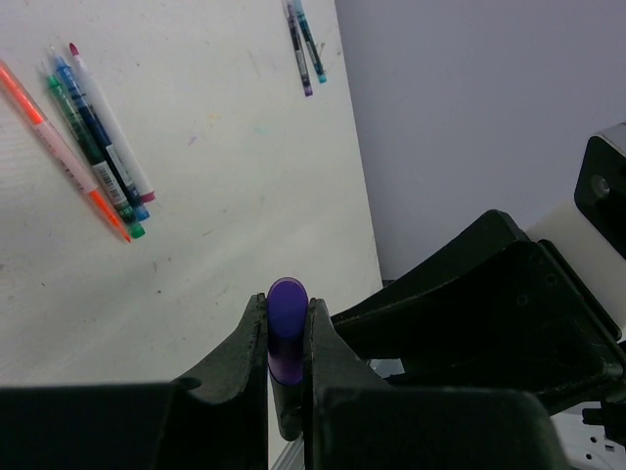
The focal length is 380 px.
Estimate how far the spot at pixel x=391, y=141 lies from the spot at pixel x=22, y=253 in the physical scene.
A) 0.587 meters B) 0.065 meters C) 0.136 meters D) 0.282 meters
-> A
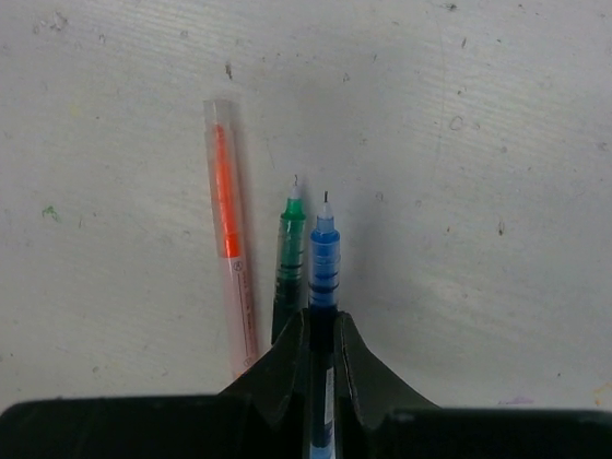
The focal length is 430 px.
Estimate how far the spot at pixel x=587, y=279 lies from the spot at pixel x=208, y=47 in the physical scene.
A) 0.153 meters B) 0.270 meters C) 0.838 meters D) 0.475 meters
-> A
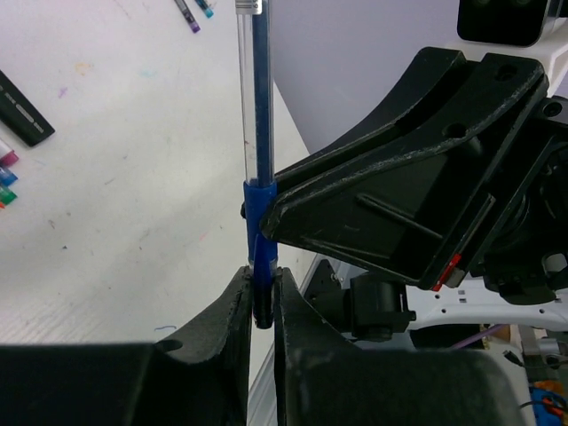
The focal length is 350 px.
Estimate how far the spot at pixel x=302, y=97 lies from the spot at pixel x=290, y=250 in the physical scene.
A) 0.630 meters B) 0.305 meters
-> B
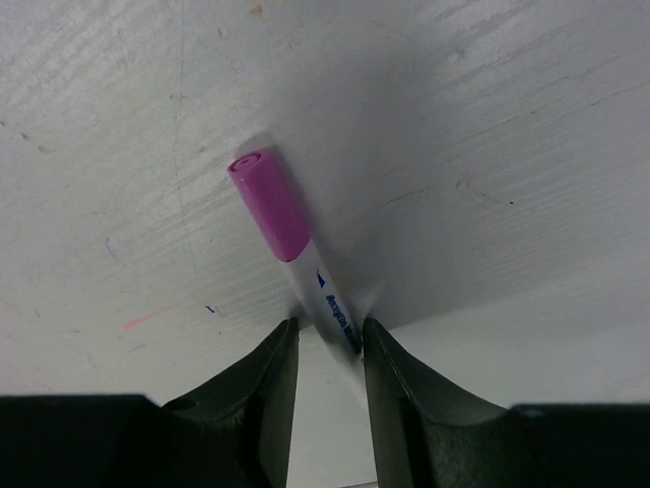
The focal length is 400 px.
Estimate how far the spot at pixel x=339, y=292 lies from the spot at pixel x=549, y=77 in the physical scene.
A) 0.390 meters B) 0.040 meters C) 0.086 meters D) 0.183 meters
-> C
